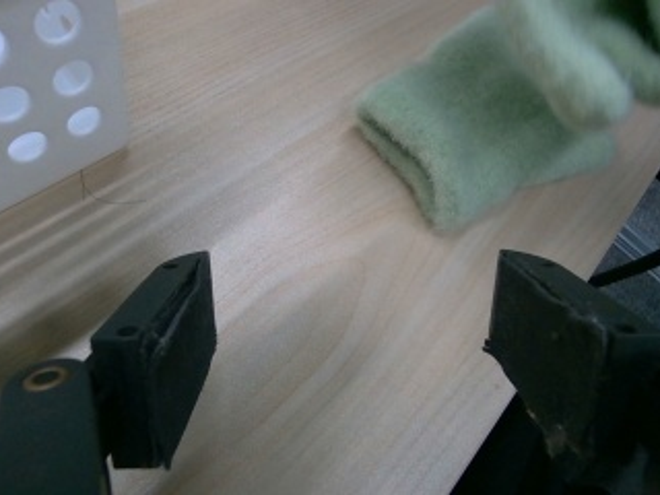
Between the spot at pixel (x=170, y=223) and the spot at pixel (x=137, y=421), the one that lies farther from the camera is the spot at pixel (x=170, y=223).
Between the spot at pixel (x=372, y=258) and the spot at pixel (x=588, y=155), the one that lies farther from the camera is the spot at pixel (x=588, y=155).
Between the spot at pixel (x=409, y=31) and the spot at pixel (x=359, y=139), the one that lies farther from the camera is the spot at pixel (x=409, y=31).
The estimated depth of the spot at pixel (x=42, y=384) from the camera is 6.2 centimetres.
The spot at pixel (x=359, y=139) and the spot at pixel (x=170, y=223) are 7.7 centimetres apart.
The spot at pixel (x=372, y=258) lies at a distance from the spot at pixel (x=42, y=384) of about 10.3 centimetres.
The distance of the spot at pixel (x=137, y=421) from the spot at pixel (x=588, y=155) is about 20.2 centimetres.
